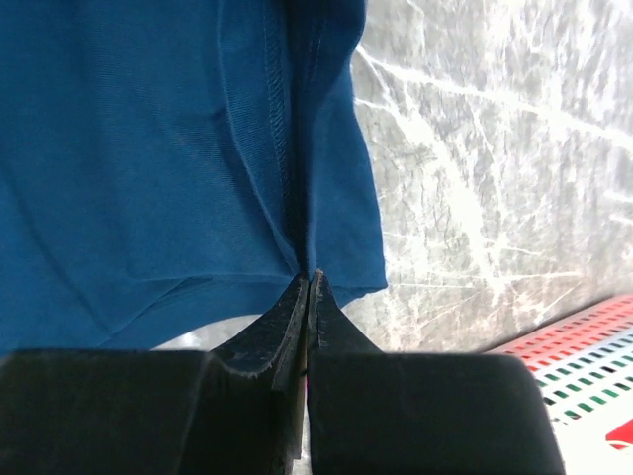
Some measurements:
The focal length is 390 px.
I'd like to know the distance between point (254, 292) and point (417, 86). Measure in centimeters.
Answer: approx. 14.0 cm
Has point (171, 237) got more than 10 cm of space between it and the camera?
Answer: yes
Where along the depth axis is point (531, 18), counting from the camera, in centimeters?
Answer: approx. 22.6 cm
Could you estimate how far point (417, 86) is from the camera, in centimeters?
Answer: approx. 20.9 cm
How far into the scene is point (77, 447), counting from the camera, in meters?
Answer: approx. 0.029 m
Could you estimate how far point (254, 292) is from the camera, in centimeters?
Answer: approx. 19.9 cm
